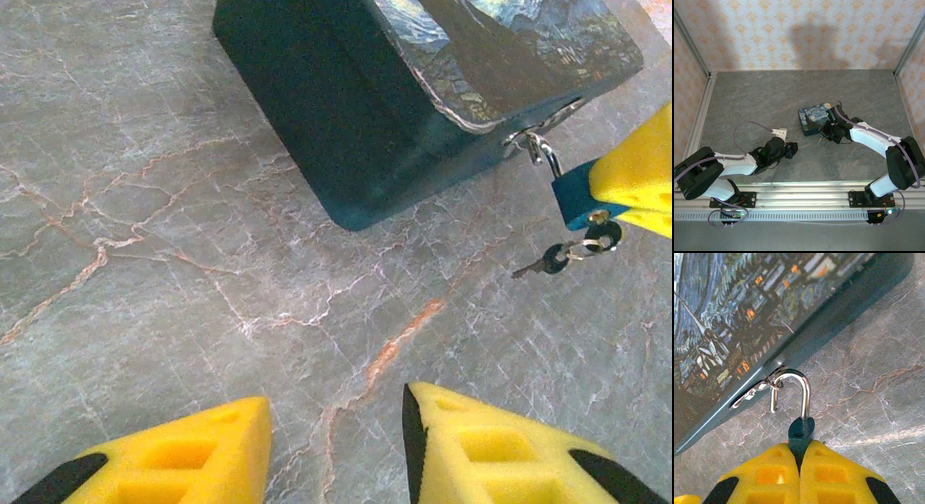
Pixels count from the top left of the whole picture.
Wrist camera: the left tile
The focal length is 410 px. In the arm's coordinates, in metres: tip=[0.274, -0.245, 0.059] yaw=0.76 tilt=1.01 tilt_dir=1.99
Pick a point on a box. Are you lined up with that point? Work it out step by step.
Box: at (345, 116)
Spot straight below the gripper: (267, 423)
Offset right in the picture ≈ 0.007 m
Offset up in the picture ≈ 0.096 m
Picture right, in the arm's axes = (cos(yaw), sin(yaw)) = (cos(0.76), sin(0.76)) = (0.725, 0.689)
Picture up, in the arm's axes = (-sin(yaw), cos(yaw)) = (-0.689, 0.725)
Move = offset right × picture right + offset up × picture up = 0.007 × (0.725, 0.689) + 0.096 × (-0.689, 0.725) = (-0.061, 0.074) m
Goal = tip + move = (0.274, -0.245) + (-0.061, 0.074) = (0.213, -0.171) m
Distance to move = √((-0.061)² + 0.074²) = 0.096 m
Lined up (within 0.02 m)? 0.096 ≥ 0.02, so no
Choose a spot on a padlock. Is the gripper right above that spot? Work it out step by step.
Padlock: at (576, 194)
Spot straight below the gripper: (267, 423)
Offset right in the picture ≈ 0.109 m
Offset up in the picture ≈ 0.087 m
Picture right, in the arm's axes = (cos(yaw), sin(yaw)) = (cos(0.76), sin(0.76)) = (0.725, 0.689)
Picture up, in the arm's axes = (-sin(yaw), cos(yaw)) = (-0.689, 0.725)
Move = offset right × picture right + offset up × picture up = 0.109 × (0.725, 0.689) + 0.087 × (-0.689, 0.725) = (0.019, 0.138) m
Goal = tip + move = (0.274, -0.245) + (0.019, 0.138) = (0.293, -0.107) m
Distance to move = √(0.019² + 0.138²) = 0.139 m
Lined up (within 0.02 m)? 0.139 ≥ 0.02, so no
